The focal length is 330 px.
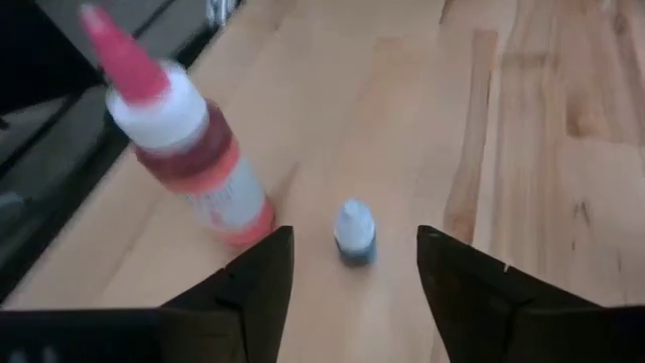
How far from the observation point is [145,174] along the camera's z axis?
0.687 feet

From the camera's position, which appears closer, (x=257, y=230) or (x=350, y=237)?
(x=350, y=237)

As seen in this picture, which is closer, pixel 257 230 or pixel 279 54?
pixel 257 230

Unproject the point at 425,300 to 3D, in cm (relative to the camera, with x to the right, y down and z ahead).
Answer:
(4.5, 5.5, 14.9)

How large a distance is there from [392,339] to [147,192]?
165 millimetres

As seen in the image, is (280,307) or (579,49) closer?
(280,307)

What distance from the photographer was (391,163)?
192 millimetres

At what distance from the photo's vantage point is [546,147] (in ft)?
0.607

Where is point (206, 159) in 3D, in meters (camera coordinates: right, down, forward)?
(-0.043, -0.008, 0.116)

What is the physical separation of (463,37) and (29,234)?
316 millimetres

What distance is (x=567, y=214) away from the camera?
0.163 meters

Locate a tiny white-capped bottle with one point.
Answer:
[354, 234]

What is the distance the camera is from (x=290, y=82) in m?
0.240

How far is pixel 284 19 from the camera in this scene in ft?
0.941

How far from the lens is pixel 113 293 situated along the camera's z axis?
0.552ft

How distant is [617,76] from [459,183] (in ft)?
0.442

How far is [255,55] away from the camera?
263mm

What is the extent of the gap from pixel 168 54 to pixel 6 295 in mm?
204
